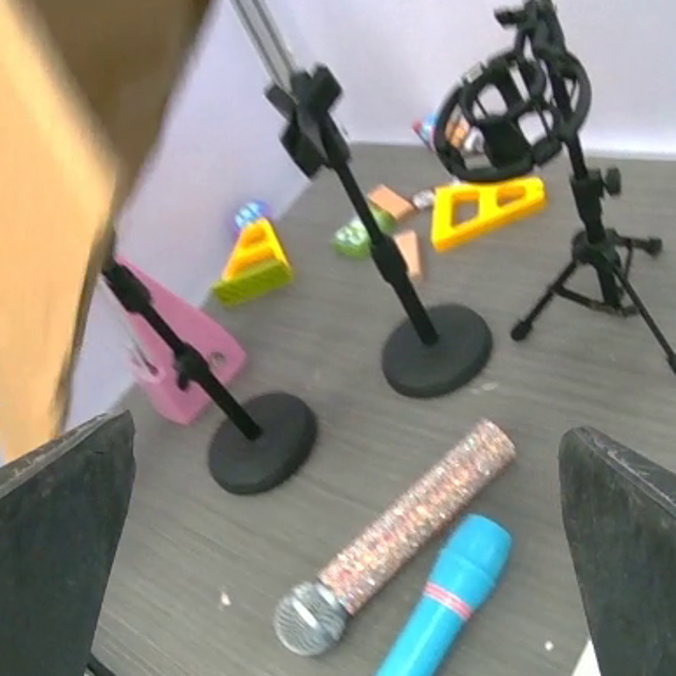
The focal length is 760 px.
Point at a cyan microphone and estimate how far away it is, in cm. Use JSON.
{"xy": [475, 552], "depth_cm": 53.0}
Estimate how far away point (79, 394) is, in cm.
92.6
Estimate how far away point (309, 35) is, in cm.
99.2
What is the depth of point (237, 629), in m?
0.621
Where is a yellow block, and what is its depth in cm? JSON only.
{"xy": [494, 214], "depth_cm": 81.8}
